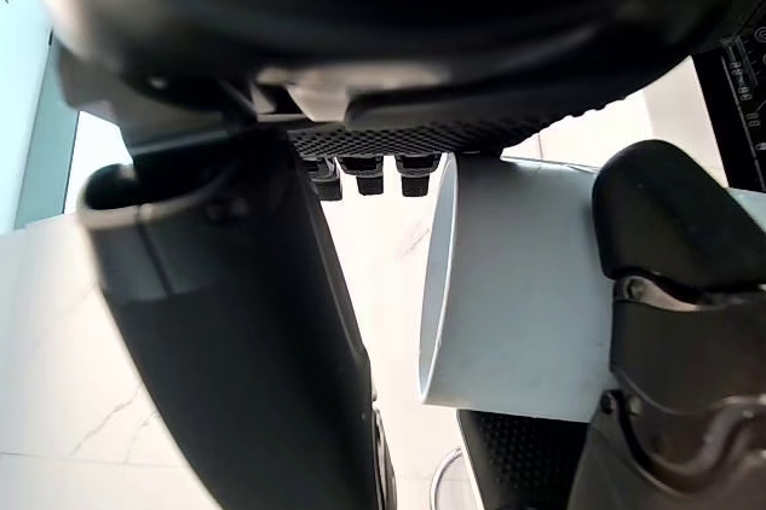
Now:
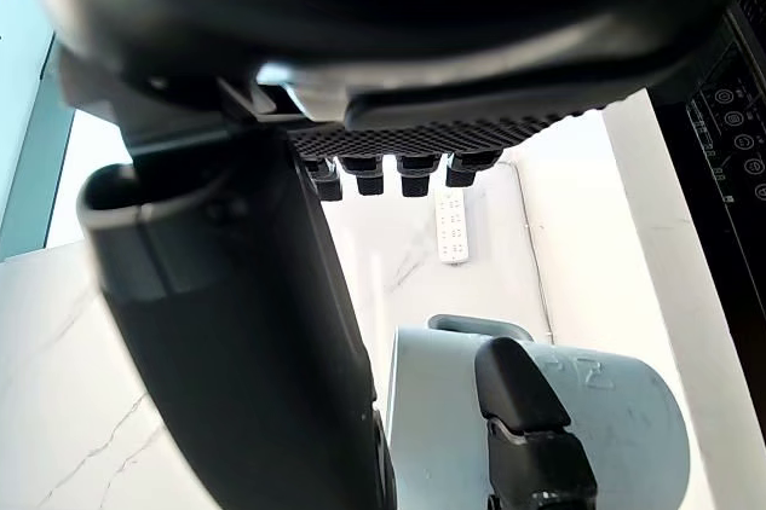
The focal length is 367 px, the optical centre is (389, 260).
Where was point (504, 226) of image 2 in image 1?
hidden
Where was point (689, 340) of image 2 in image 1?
hidden
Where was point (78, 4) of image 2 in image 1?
on the gripper
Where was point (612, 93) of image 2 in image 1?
on the gripper
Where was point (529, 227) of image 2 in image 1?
hidden
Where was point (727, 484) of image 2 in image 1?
hidden
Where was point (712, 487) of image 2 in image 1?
hidden
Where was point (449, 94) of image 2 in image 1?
on the gripper
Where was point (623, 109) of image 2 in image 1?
hidden
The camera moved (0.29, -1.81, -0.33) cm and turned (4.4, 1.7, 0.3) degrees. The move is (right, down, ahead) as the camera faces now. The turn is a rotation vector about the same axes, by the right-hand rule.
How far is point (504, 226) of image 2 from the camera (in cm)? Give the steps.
In image 1: hidden, so can't triangulate
Depth ≈ 87.7 cm
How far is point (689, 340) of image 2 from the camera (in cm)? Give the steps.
In image 1: hidden, so can't triangulate
Depth ≈ 26.3 cm
